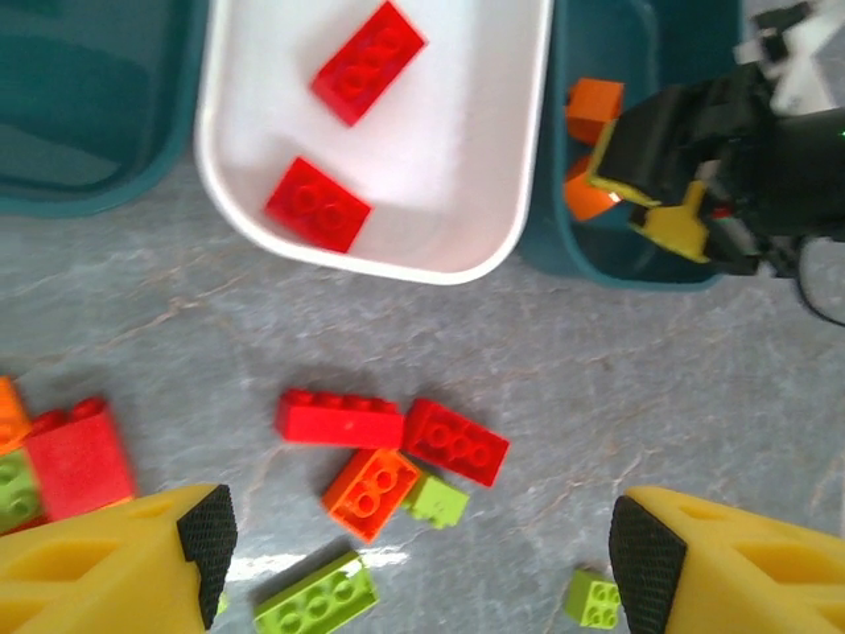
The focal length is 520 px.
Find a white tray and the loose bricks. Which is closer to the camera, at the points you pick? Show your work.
White tray: at (462, 173), depth: about 32.6 cm
Loose bricks: at (341, 419), depth: about 26.7 cm
Depths: 26.7 < 32.6
Answer: loose bricks
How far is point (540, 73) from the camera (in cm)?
28.2
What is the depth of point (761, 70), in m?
0.240
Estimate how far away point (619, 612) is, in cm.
39.1
